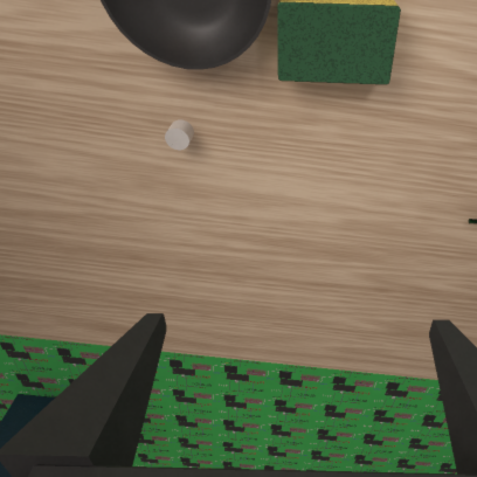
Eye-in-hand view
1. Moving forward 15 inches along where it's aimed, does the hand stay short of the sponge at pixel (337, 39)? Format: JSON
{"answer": false}
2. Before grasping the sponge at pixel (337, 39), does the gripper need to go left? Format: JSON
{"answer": false}
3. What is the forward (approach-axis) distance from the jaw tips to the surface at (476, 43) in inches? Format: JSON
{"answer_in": 11.4}
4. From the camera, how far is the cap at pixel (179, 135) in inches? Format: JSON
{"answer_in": 15.9}
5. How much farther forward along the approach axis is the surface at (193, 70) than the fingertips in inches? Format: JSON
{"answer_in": 11.6}
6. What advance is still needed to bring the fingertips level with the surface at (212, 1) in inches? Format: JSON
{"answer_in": 11.4}
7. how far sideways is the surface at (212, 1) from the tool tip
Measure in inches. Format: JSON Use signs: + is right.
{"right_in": -3.0}
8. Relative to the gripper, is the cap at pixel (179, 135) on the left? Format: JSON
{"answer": true}
